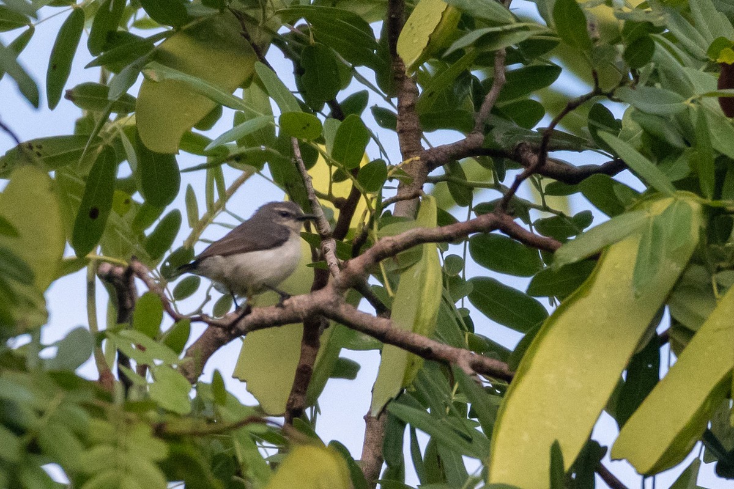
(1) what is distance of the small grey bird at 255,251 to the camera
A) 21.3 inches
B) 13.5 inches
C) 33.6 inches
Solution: C)
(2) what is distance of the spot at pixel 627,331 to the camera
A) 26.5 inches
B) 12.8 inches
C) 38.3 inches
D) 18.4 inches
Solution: D)
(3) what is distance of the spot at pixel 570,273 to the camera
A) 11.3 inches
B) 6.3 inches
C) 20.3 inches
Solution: C)
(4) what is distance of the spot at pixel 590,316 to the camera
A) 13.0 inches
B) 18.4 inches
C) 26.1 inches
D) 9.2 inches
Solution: B)
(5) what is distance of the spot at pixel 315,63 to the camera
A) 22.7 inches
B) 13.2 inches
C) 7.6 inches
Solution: A)
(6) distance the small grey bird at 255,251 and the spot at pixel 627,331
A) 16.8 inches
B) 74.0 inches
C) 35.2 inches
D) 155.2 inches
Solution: A)
